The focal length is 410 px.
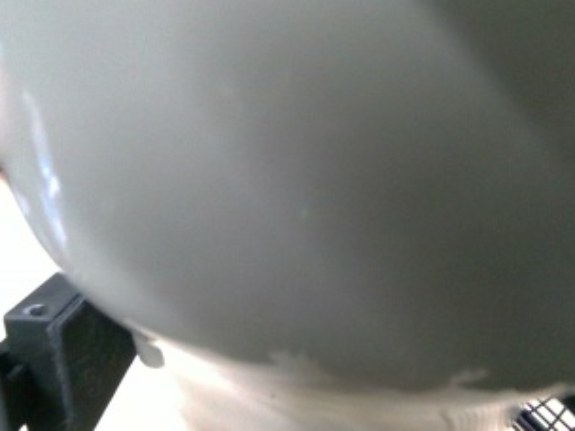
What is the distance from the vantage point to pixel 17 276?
0.786 ft

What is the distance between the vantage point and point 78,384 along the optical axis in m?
0.068

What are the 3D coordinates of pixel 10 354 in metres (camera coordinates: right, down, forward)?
(-0.044, 0.022, 0.065)

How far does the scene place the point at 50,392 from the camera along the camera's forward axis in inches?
2.58

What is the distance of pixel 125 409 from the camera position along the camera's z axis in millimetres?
177

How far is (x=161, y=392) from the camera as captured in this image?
0.609ft

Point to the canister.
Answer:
[309, 180]

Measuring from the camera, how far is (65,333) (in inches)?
2.55

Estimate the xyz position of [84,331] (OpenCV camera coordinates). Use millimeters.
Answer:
(-35, 20, 70)

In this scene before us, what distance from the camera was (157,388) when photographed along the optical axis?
187mm

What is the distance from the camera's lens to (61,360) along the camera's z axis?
6.5cm
